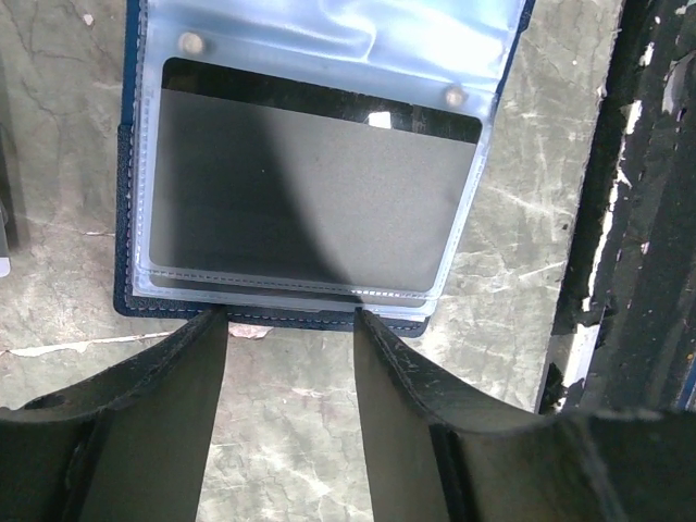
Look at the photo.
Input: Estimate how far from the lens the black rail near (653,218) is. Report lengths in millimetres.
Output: Roughly 176 millimeters from the viewpoint.
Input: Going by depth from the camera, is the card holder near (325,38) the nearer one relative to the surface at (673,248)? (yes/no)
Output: Yes
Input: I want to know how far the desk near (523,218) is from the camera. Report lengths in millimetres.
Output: I'd say 165 millimeters.
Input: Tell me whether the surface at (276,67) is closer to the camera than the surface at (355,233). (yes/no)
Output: Yes
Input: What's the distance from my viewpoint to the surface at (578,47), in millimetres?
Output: Depth: 144 millimeters.
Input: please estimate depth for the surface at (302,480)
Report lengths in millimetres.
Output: About 191 millimeters.
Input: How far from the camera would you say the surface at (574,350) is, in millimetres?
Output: Approximately 196 millimeters.
